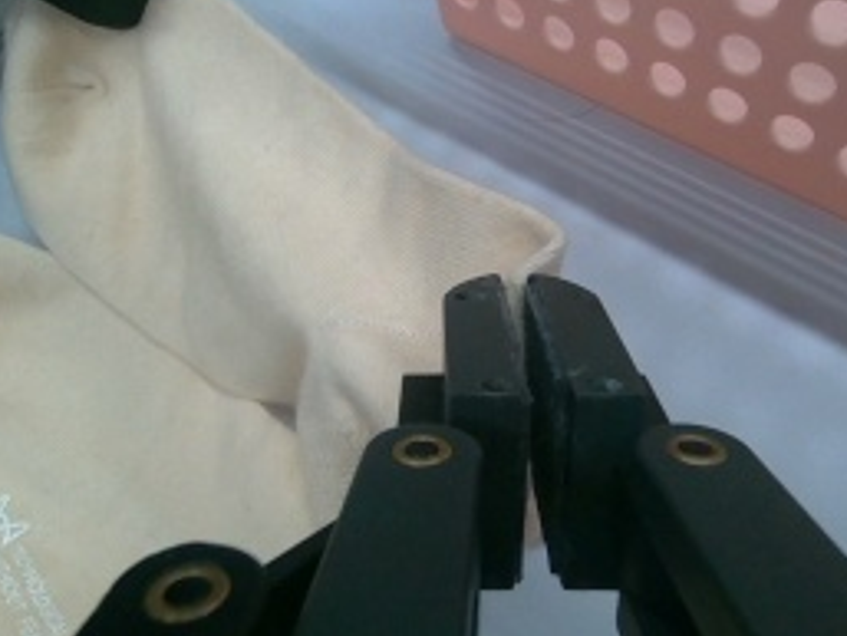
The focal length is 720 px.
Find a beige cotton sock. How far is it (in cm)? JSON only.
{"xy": [229, 202], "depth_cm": 16.4}
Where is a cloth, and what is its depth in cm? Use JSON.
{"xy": [97, 400], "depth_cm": 17.3}
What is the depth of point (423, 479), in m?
0.068
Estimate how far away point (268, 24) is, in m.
0.227
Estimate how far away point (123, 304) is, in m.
0.178
